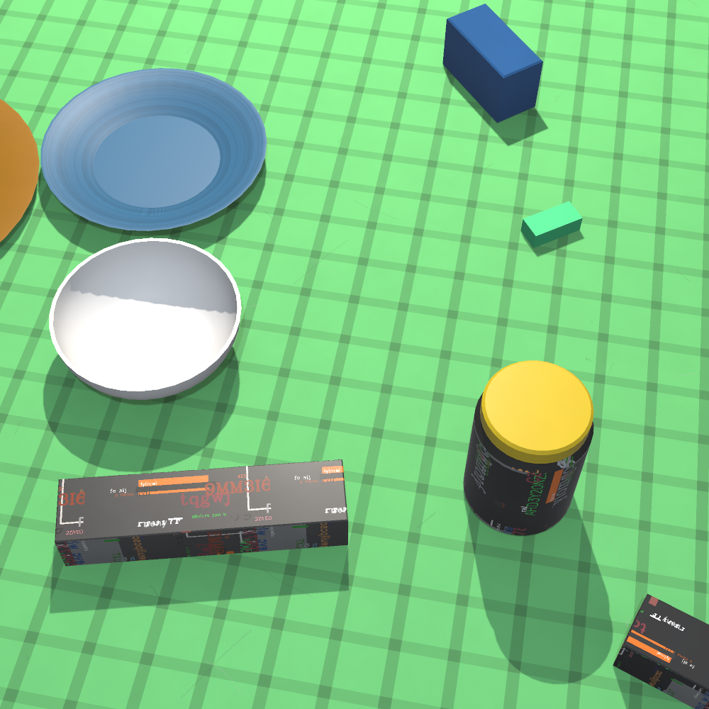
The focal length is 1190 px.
From the viewpoint of this photo, the spot at pixel x=670, y=105 is 42.8 in away.
Between the plate at pixel x=153, y=149 and the box at pixel x=201, y=512, the one closer to the camera is the box.
The depth at the block at pixel x=491, y=62 is 40.8 in.
The 3D distance between the plate at pixel x=153, y=149 and the box at pixel x=201, y=512 comes to 15.0 in.
Given the spot at pixel x=152, y=534 and the spot at pixel x=314, y=119, the farther one from the lens is the spot at pixel x=314, y=119.
The range from the camera to the bowl at pixel x=145, y=317 is 37.1 in.
